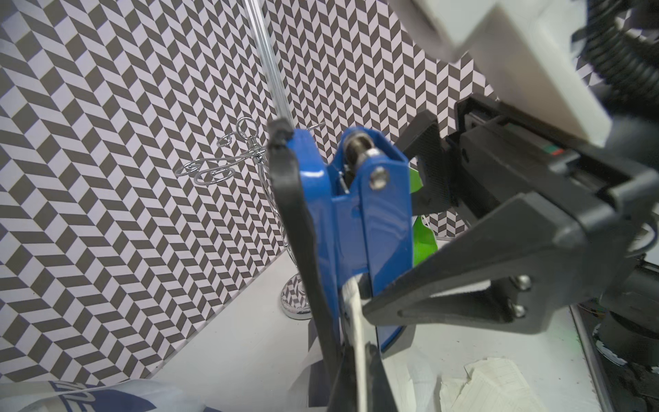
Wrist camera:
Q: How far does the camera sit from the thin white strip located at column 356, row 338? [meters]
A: 0.086
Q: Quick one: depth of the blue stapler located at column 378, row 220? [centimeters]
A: 8.4
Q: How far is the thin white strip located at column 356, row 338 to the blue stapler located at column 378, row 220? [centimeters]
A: 4.2
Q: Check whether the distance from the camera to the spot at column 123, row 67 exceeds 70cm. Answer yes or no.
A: No
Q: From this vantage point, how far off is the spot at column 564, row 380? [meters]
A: 0.316
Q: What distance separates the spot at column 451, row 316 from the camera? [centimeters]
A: 10.1
